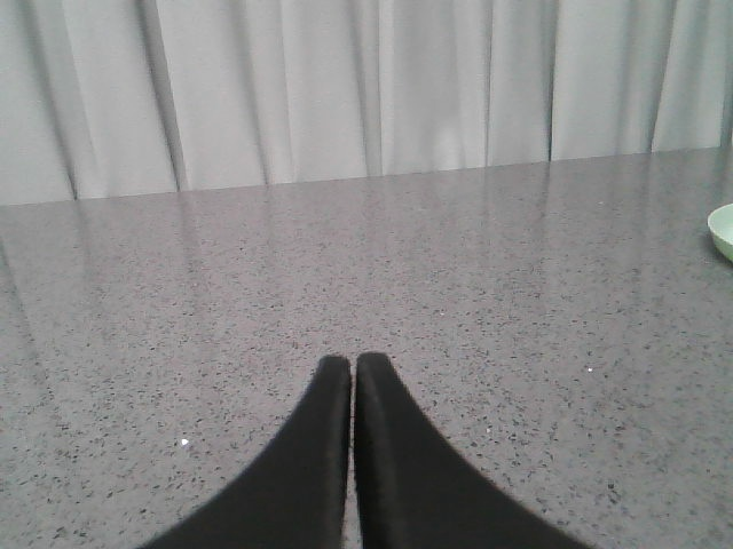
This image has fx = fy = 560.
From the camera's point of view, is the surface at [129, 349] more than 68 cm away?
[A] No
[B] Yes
[A] No
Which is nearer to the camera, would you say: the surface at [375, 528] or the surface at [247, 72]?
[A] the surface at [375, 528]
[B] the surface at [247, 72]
[A] the surface at [375, 528]
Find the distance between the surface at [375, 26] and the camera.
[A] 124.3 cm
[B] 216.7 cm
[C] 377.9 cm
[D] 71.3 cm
[D] 71.3 cm
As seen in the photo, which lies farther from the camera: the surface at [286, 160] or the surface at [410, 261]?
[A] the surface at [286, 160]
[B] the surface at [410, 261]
[A] the surface at [286, 160]
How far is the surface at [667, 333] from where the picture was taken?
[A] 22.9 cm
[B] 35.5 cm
[B] 35.5 cm
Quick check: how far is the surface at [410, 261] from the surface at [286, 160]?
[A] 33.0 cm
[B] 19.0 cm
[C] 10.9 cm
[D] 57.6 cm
[A] 33.0 cm
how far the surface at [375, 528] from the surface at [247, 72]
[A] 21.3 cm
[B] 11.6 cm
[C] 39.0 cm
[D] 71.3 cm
[D] 71.3 cm
